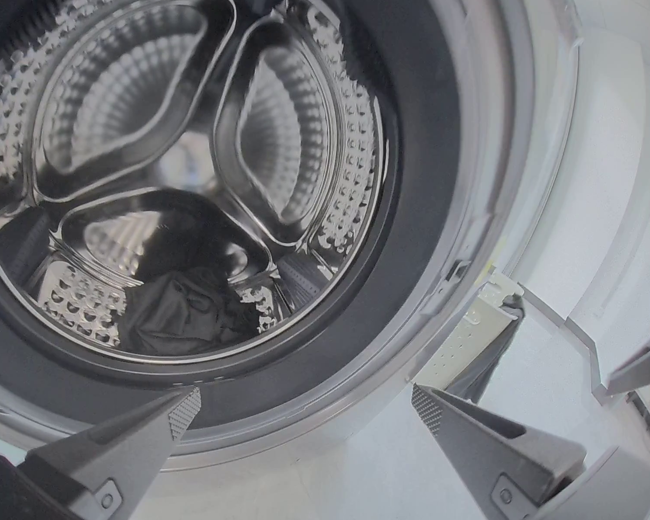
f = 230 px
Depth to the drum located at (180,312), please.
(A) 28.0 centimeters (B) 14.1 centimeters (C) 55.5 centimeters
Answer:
A
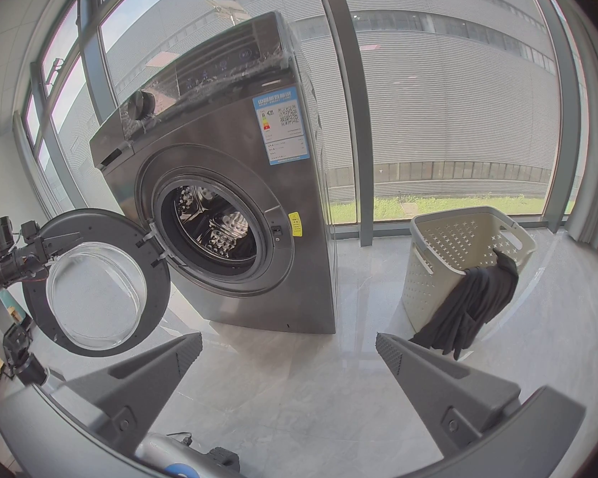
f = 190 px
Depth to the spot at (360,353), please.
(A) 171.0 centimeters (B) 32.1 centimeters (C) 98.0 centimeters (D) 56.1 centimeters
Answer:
D
